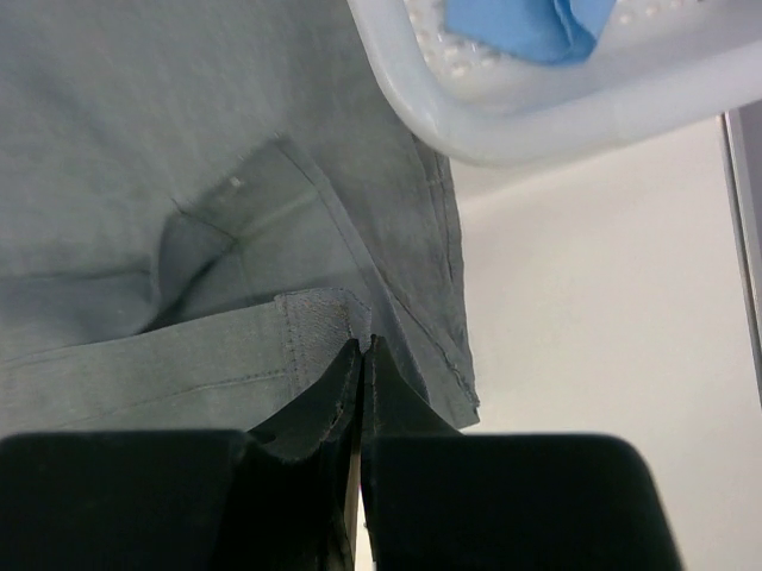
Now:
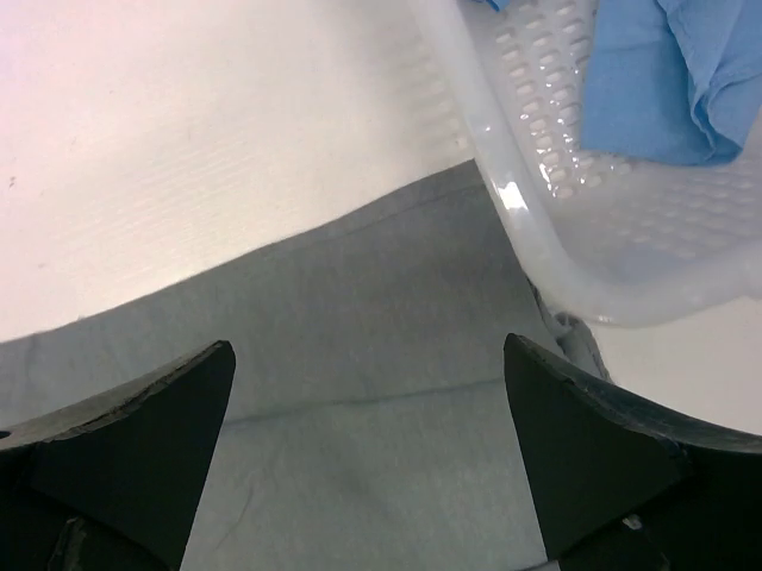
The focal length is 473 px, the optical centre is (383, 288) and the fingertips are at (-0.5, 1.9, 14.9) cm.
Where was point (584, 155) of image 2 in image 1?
[449, 40]
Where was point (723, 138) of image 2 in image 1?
[581, 30]
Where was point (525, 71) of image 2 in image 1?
out of view
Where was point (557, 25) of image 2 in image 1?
out of view
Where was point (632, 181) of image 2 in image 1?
[495, 76]
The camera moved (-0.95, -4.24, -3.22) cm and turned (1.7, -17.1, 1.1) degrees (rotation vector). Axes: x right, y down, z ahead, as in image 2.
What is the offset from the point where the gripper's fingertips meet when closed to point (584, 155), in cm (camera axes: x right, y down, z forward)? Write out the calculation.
Same point in image 1: (449, 40)
Lens distortion: small
With the camera's turn undone = (449, 40) rotated by (-1.7, 17.1, -1.1) degrees = (596, 34)
Shift in y = 34 - 155 = -121 px
Pixels from centre = 34 - 288 = -254 px
Depth = (focal length * move down - pixels from centre * move ahead) / shift = (473 * (-4.24) - (-254) * (-3.22)) / (-121) = (-2005.52 - 817.88) / (-121) = -2823.4 / (-121) = 23.3 cm
Right of the camera = (x - centre x) * depth / focal length = (584 - 383) * 23.3 / 473 = 9.9 cm
Down from the camera = (y - centre y) * depth / focal length = (155 - 288) * 23.3 / 473 = -6.6 cm
From the fingertips = (right, down, depth) - fingertips = (9.9, -6.6, 23.3) - (-0.5, 1.9, 14.9) = (10.4, -8.5, 8.4) cm
Between the fingers? no
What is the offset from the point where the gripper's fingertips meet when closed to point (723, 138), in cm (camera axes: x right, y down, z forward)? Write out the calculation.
Same point in image 1: (581, 30)
Lens distortion: small
With the camera's turn undone = (581, 30) rotated by (-1.7, 17.1, -1.1) degrees = (765, -6)
Shift in y = -6 - 138 = -144 px
Pixels from centre = -6 - 288 = -294 px
Depth = (focal length * move down - pixels from centre * move ahead) / shift = (473 * (-4.24) - (-294) * (-3.22)) / (-144) = (-2005.52 - 946.68) / (-144) = -2952.2 / (-144) = 20.5 cm
Right of the camera ≈ 15.0 cm
Down from the camera ≈ -6.7 cm
From the fingertips = (right, down, depth) - fingertips = (15.0, -6.7, 20.5) - (-0.5, 1.9, 14.9) = (15.5, -8.6, 5.6) cm
Between the fingers? no
